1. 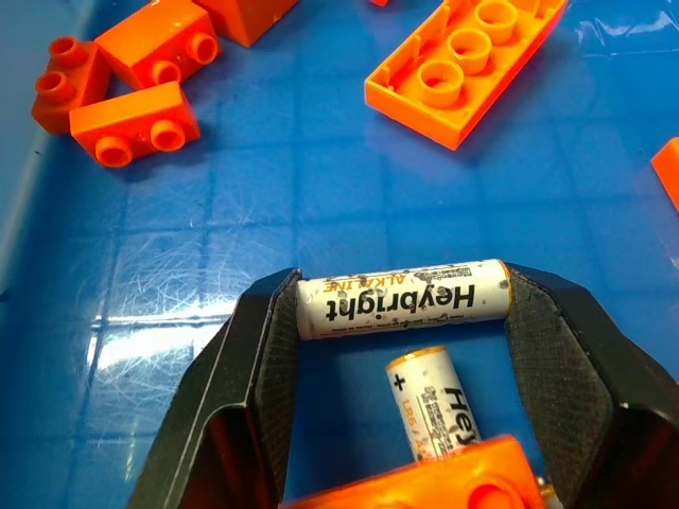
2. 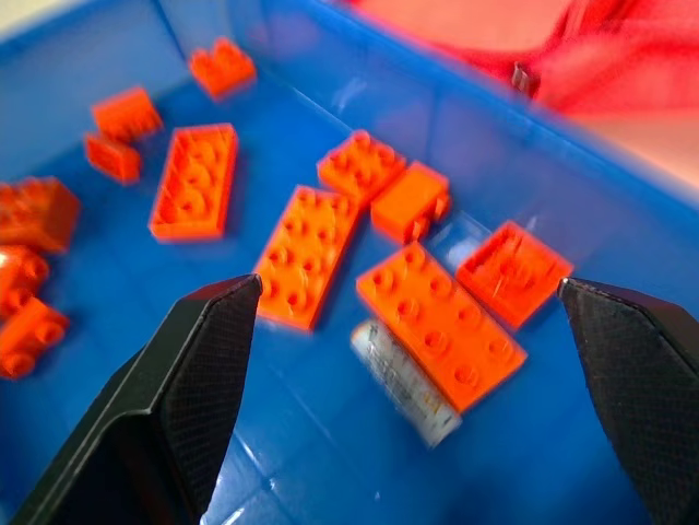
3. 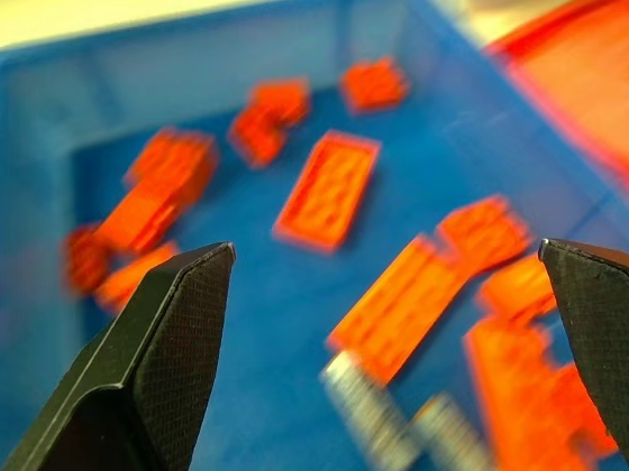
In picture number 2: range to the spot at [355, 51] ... 19.7cm
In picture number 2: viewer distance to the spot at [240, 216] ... 20.3cm
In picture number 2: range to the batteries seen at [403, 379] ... 15.2cm
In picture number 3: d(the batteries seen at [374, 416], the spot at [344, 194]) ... 10.9cm
